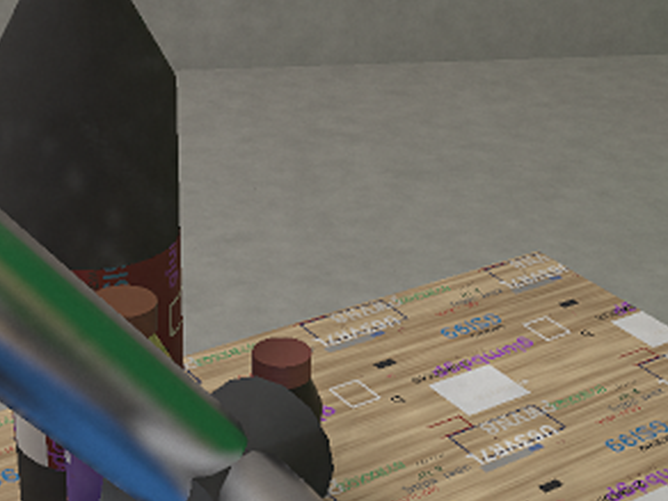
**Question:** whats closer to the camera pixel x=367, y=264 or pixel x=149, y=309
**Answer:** pixel x=149, y=309

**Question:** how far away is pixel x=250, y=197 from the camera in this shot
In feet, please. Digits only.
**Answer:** 9

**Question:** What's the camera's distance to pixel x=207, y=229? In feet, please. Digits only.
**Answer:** 9

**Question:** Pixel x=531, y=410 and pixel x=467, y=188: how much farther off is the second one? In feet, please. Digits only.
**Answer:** 7

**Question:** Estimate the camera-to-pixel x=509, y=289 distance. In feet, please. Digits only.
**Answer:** 3

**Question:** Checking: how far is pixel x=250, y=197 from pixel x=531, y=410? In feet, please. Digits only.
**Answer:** 7

